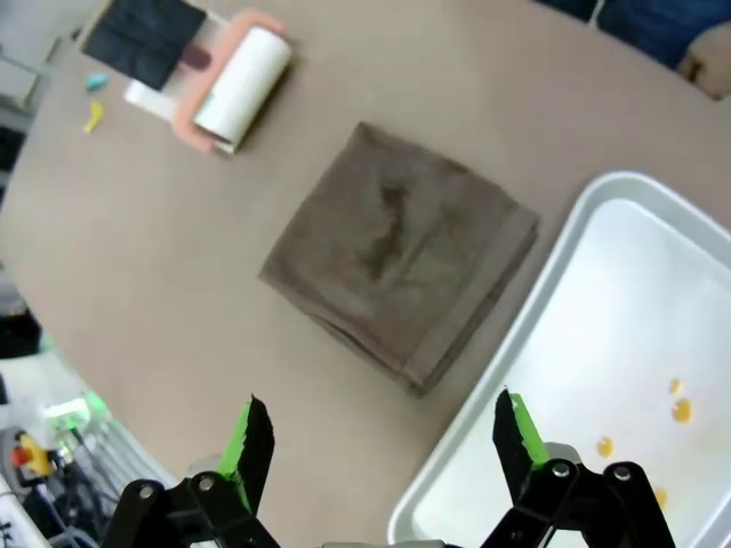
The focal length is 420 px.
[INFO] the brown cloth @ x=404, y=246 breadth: 7 inches
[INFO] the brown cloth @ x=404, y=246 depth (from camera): 12 inches
